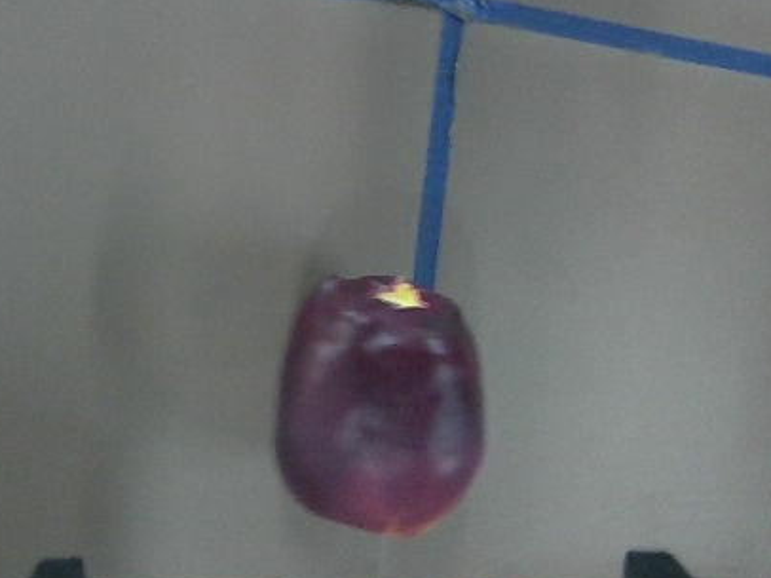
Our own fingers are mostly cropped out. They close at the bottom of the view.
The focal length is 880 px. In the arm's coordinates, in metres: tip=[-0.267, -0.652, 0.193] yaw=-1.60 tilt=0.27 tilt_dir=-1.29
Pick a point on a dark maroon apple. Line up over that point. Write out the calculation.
Dark maroon apple: at (378, 426)
Where the gripper would land: (199, 396)
Gap right in the image: about 0.053 m
Gap up in the image: about -0.004 m
Image right, in the arm's axes = (cos(yaw), sin(yaw)) = (cos(-1.60), sin(-1.60)) = (-0.029, -1.000)
Image up, in the arm's axes = (-sin(yaw), cos(yaw)) = (1.000, -0.029)
Move = gap right * image right + gap up * image up = 0.053 * (-0.029, -1.000) + (-0.004) * (1.000, -0.029) = (-0.006, -0.053) m
Goal = tip + move = (-0.267, -0.652) + (-0.006, -0.053) = (-0.273, -0.705) m
Length of the move = sqrt((-0.006)^2 + (-0.053)^2) = 0.053 m
Lined up before moving (within 0.02 m)? 0.053 >= 0.02, so no
